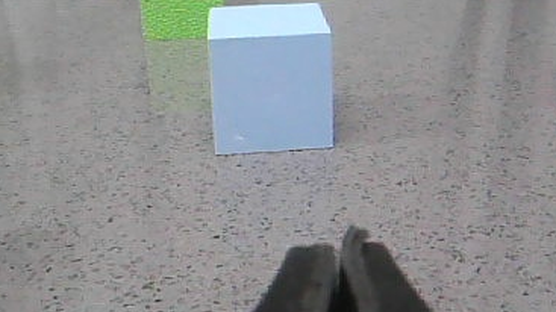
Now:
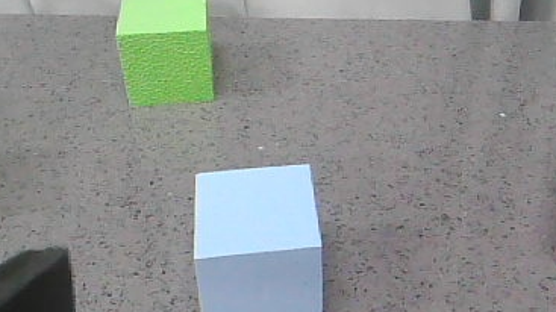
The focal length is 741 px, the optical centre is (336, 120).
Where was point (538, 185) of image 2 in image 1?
[542, 73]
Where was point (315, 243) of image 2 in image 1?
[326, 32]
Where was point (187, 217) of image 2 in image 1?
[199, 93]
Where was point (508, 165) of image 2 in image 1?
[511, 64]
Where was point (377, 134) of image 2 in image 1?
[383, 51]
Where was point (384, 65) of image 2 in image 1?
[387, 19]
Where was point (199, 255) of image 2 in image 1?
[212, 36]
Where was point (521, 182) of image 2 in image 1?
[525, 72]
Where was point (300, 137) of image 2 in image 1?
hidden
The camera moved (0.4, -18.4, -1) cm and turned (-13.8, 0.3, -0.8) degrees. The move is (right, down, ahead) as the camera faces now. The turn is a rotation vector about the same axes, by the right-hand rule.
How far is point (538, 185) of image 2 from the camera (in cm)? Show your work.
Match in image 1: (542, 73)
Lens distortion: small
Without the rotation = (542, 73) rotated by (13.8, -0.3, 0.8) degrees = (549, -109)
Parallax in y = -109 - 185 = -294 px
Pixels from centre = -109 - 120 = -229 px
Depth = (focal length × move down - pixels from centre × move ahead) / parallax = (741 × (-18.4) - (-229) × (-1)) / (-294) = (-13634.4 - 229) / (-294) = -13863.4 / (-294) = 47.2 cm
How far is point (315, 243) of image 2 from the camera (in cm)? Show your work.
Match in image 1: (326, 32)
Lens distortion: small
Without the rotation = (326, 32) rotated by (13.8, -0.3, 0.8) degrees = (324, -158)
Parallax in y = -158 - 243 = -401 px
Pixels from centre = -158 - 120 = -278 px
Depth = (focal length × move down - pixels from centre × move ahead) / parallax = (741 × (-18.4) - (-278) × (-1)) / (-401) = (-13634.4 - 278) / (-401) = -13912.4 / (-401) = 34.7 cm
